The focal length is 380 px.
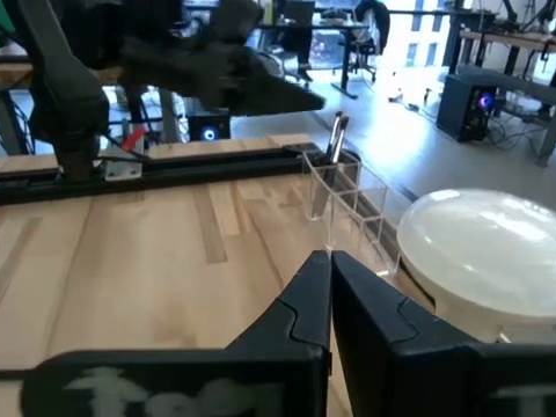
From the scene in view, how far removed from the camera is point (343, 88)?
4596 mm

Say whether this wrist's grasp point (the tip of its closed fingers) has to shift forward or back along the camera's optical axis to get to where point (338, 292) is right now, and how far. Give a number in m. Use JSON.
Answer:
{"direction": "back", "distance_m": 0.019}

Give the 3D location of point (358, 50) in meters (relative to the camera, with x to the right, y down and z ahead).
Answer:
(0.977, -1.909, 4.476)

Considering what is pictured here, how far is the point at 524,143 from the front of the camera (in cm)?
308.0

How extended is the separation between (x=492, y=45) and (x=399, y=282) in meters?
3.846

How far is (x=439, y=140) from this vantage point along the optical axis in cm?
312.1

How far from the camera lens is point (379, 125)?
3.442 meters

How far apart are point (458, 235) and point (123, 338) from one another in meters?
0.293

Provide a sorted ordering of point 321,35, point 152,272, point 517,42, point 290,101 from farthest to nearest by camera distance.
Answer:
point 321,35
point 517,42
point 152,272
point 290,101

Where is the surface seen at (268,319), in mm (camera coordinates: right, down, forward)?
(-2, 20, 67)

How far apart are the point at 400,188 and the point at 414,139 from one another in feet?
3.277

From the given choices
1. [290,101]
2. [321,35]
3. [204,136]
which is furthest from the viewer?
[321,35]

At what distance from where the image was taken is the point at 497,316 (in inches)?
5.92

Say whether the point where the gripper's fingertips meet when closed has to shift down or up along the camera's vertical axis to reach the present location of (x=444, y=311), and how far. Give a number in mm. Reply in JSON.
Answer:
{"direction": "down", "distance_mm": 34}

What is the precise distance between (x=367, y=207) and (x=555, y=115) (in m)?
2.878

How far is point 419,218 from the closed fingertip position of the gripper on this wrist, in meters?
0.103

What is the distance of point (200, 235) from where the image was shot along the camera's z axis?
475 millimetres

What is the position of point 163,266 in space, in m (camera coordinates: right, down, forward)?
(-0.124, 0.064, 0.423)

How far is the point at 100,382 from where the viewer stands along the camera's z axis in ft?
0.114

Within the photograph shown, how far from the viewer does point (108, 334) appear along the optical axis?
34.2cm

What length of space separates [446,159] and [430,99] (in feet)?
4.404

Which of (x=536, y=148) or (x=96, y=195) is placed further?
(x=536, y=148)

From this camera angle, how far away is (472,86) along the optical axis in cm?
286.9

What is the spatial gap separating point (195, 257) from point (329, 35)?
14.566 feet

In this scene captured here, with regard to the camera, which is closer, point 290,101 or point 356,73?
point 290,101

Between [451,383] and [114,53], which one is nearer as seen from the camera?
[451,383]

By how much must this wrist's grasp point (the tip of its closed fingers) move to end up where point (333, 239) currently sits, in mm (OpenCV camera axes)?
(51, 20, 352)
